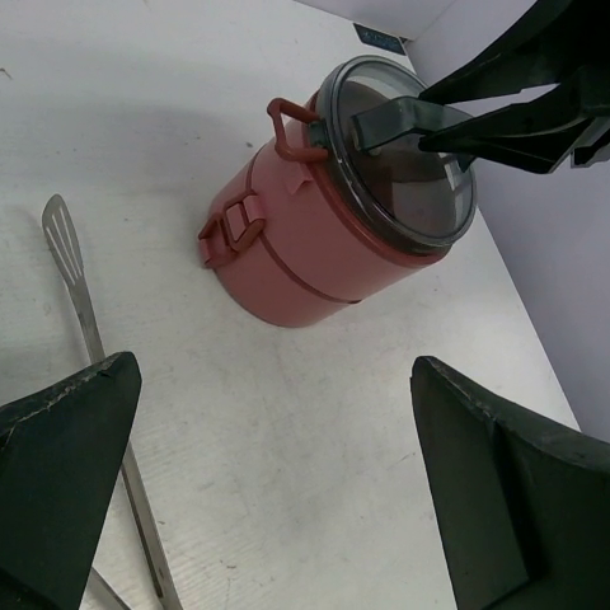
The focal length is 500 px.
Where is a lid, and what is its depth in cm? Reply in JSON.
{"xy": [414, 196], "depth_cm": 32.6}
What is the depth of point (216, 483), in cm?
34.0
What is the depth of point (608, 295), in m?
0.668
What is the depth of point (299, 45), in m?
0.588
